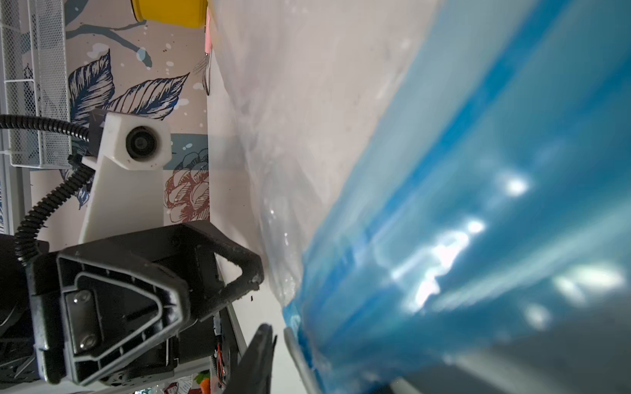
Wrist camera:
<question>Which is nearer to the camera, would you say: the spot at pixel (357, 351) or the spot at pixel (23, 80)?</question>
<answer>spot at pixel (357, 351)</answer>
<question>what depth is the spot at pixel (12, 134) at
Use centimetres. Roughly is fine. Number only.</question>
<answer>46</answer>
<question>I'm trying to tell which is farther from the camera, the spot at pixel (194, 244) or the spot at pixel (74, 281).</question>
<answer>spot at pixel (194, 244)</answer>
<question>Please determine how far apart the spot at pixel (194, 244) and the spot at pixel (23, 80) are. Use centimetres. Roughly is fine. Number only.</question>
<answer>58</answer>
<question>What's the range from the camera to the spot at pixel (198, 75), in centimetres? Roughly is fine. Number only.</question>
<answer>64</answer>
<question>From this vantage point, how far off is the spot at pixel (84, 332), in centimetres? Roughly is fine. Number only.</question>
<answer>13</answer>
